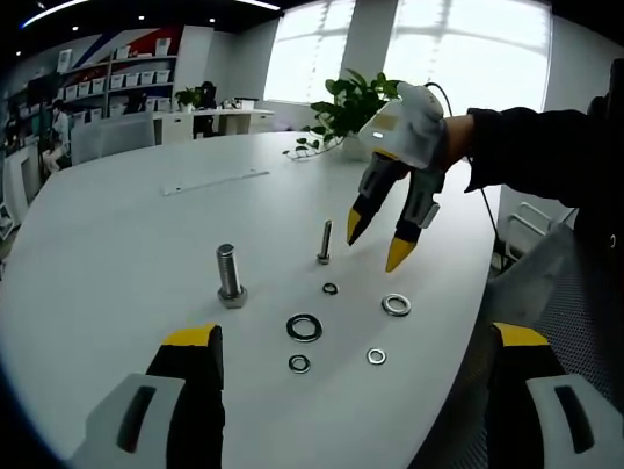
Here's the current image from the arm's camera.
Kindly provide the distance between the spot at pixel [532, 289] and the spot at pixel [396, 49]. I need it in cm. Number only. 289.3
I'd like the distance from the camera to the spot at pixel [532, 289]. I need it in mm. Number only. 202
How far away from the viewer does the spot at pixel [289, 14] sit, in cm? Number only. 294.6
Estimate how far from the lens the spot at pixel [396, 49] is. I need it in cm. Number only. 204.9
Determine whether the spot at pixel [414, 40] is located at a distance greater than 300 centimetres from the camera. No.
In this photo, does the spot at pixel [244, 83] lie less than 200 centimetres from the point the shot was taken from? No.
